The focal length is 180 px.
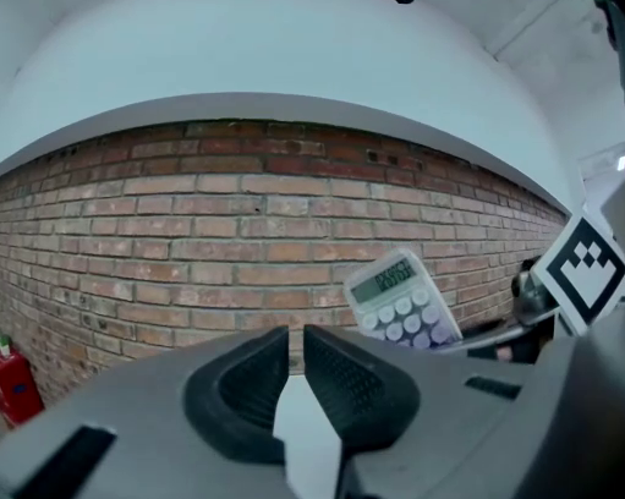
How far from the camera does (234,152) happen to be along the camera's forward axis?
42.5 cm

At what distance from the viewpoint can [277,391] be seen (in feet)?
0.309

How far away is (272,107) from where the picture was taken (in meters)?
0.358

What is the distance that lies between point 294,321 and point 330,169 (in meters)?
0.413

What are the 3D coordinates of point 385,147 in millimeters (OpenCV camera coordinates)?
(241, -323, 528)

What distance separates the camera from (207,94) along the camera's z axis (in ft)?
0.932

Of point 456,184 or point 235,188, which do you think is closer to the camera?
point 235,188

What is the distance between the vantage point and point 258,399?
7.7 centimetres

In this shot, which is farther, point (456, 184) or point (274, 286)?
point (456, 184)

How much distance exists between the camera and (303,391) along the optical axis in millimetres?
376

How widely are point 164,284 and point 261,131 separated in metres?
0.486

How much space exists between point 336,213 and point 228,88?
39.7 centimetres

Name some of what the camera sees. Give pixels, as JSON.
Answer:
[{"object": "calculator", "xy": [396, 297]}]

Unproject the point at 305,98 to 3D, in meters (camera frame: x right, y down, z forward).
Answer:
(-0.010, -0.336, 0.336)

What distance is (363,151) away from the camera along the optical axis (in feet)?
1.668

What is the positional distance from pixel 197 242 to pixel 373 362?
1.487ft

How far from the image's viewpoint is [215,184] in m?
0.413
